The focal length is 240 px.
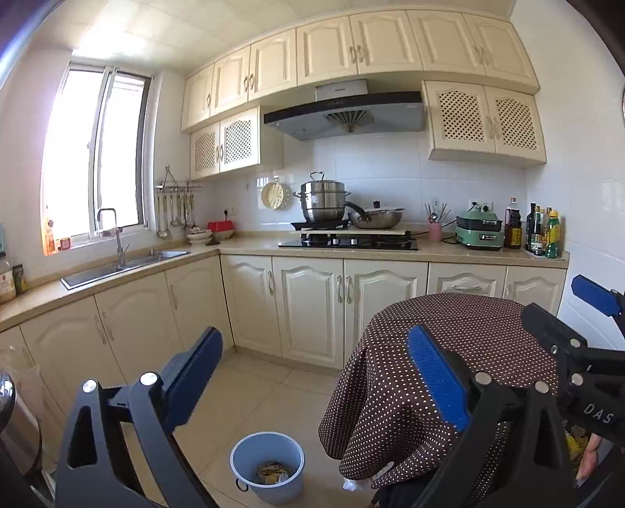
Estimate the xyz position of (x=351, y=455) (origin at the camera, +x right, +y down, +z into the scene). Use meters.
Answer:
(0.081, 0.421, 0.396)

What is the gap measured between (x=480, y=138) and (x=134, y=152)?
99.49 inches

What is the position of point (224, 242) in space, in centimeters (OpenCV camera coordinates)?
(-68.6, -13.9, 174.4)

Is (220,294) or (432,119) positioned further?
(220,294)

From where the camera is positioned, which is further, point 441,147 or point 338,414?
point 441,147

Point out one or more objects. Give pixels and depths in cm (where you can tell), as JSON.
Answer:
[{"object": "white scrap", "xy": [354, 485]}, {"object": "brown dotted cloth", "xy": [449, 324]}, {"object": "pale blue bin", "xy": [242, 457], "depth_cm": 62.9}, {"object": "sink", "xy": [117, 270]}]

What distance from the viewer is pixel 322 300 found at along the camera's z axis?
127.5cm

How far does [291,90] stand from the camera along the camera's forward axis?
1301mm

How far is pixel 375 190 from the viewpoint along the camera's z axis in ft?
5.230

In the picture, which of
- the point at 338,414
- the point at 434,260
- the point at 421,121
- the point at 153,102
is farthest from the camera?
the point at 153,102

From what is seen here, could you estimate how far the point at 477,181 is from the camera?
50.81 inches

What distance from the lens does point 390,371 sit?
388mm

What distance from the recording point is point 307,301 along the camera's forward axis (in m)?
1.314

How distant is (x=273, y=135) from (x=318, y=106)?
2.199 ft

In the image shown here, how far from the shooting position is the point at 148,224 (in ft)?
5.316

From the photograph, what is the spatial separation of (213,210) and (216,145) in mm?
691

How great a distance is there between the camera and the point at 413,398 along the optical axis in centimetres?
31.7

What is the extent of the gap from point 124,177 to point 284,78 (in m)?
1.480
